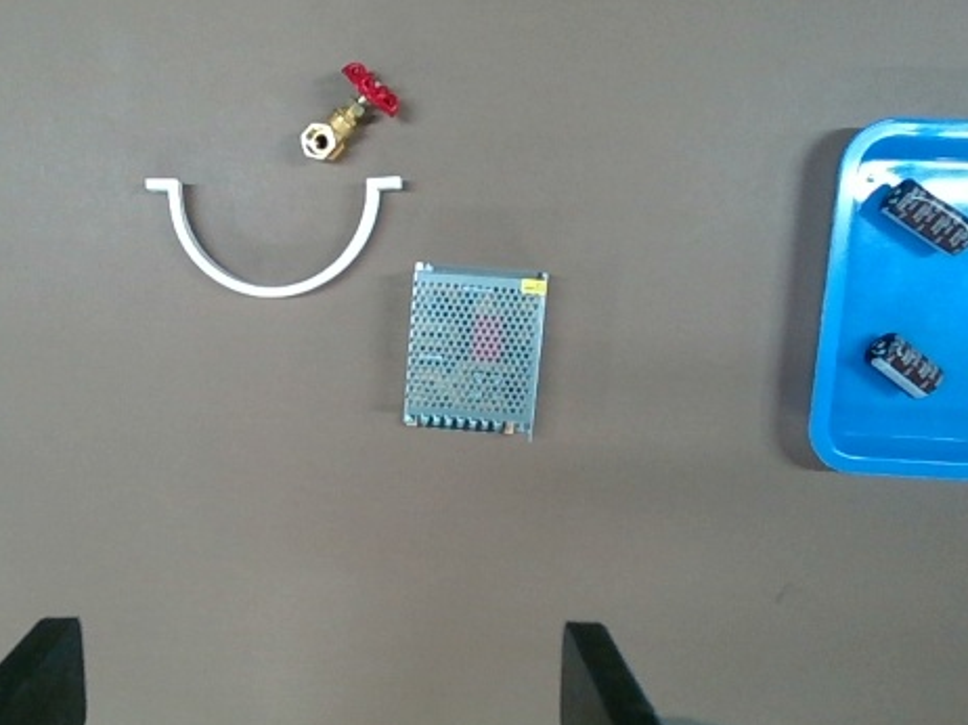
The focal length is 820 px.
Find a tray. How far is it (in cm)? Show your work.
Location: (964, 306)
Opposite edges: (922, 476), (931, 122)
Size in pixels = sqrt((931 - 922)^2 + (476 - 122)^2) = 354 px
True size: about 26.2 cm
Depth = focal length * true size / size in pixels = 820 * 26.2 / 354 = 60.7 cm
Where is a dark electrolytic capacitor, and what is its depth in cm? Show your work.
Location: (891, 355)
Opposite edges: (874, 342), (934, 389)
Size in pixels = sqrt((934 - 874)^2 + (389 - 342)^2) = 76 px
True size: about 5.6 cm
Depth = focal length * true size / size in pixels = 820 * 5.6 / 76 = 60.4 cm
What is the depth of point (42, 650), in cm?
13.5
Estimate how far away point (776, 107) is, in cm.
61.0
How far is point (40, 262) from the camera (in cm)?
66.2
